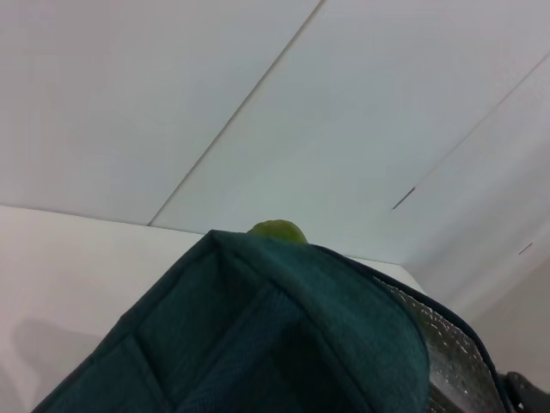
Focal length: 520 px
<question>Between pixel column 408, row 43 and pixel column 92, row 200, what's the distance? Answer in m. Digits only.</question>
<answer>0.321</answer>
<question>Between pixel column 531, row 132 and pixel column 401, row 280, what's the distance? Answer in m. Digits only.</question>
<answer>0.312</answer>
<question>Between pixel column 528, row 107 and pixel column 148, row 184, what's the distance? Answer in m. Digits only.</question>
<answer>0.547</answer>
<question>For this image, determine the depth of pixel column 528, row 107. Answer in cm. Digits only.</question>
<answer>72.8</answer>
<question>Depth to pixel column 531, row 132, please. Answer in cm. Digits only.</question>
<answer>79.4</answer>
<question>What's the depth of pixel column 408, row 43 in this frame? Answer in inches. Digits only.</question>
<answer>19.5</answer>
